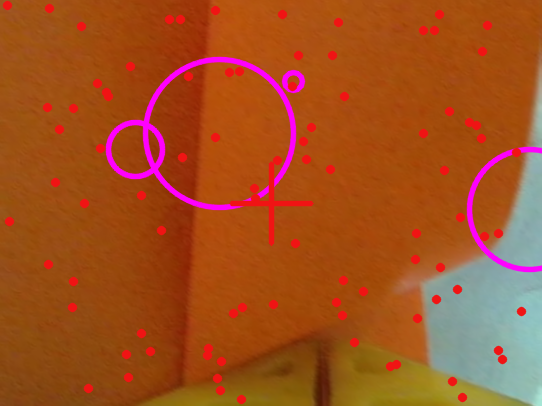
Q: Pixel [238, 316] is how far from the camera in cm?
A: 7.4 cm
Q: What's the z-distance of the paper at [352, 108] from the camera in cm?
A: 6.4 cm
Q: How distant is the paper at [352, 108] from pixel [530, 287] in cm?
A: 11.3 cm
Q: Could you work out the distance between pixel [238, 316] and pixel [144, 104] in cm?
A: 3.1 cm
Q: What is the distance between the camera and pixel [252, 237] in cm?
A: 6.9 cm
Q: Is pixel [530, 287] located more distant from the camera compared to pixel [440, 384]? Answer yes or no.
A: yes
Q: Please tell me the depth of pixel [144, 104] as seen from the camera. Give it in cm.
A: 6.2 cm
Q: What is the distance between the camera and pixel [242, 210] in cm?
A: 6.7 cm
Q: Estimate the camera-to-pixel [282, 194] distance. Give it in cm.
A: 6.7 cm
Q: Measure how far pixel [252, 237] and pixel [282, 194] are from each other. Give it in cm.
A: 0.7 cm
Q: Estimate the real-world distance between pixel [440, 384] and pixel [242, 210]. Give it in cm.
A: 3.6 cm
